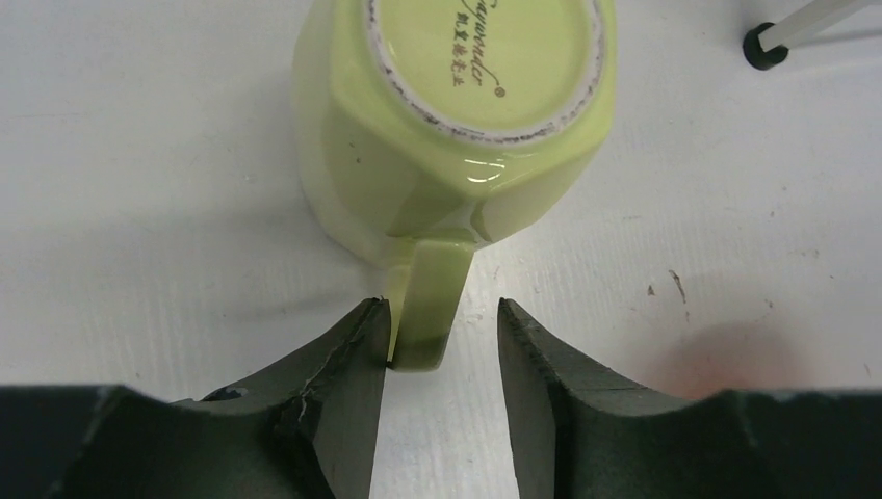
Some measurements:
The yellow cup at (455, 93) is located 8.2 cm from the end effector's fingertips.
